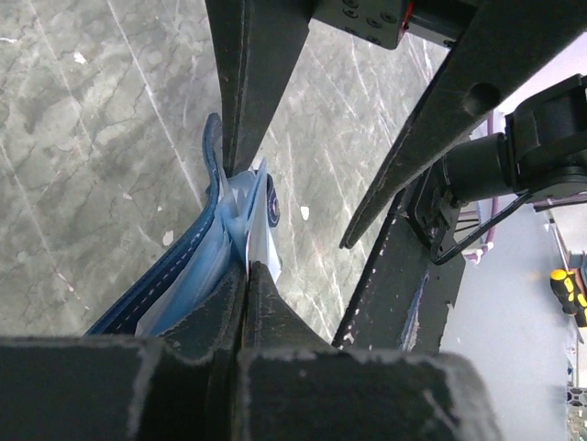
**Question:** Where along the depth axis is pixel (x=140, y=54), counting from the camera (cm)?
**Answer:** roughly 20.4 cm

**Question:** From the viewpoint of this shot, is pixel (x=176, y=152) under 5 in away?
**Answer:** no

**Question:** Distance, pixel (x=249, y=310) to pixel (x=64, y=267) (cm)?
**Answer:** roughly 10.8 cm

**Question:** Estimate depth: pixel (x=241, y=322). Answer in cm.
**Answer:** roughly 9.0 cm

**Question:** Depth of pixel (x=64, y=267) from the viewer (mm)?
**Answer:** roughly 160 mm

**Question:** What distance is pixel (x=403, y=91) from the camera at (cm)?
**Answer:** roughly 41.8 cm

